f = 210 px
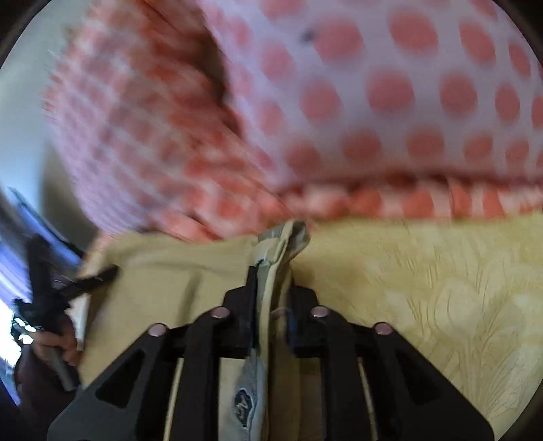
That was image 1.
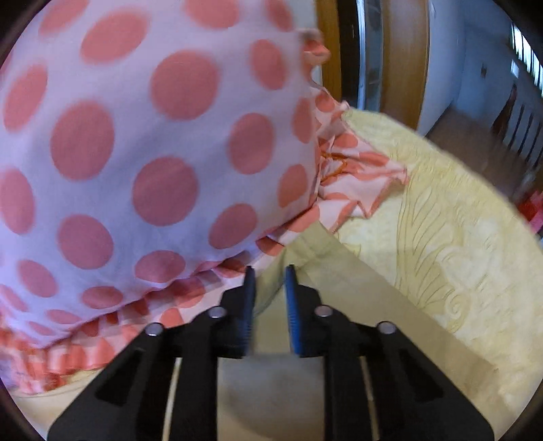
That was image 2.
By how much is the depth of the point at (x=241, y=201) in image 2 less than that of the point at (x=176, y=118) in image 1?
110 mm.
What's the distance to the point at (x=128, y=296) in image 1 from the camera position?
180 mm.
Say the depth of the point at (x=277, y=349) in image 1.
88 mm.
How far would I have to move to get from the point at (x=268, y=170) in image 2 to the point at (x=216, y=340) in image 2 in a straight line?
68 mm.
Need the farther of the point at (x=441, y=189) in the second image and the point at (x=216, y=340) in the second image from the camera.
The point at (x=441, y=189) in the second image.
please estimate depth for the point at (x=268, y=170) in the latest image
83 mm.
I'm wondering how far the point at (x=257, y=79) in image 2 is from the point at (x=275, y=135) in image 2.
24 mm.
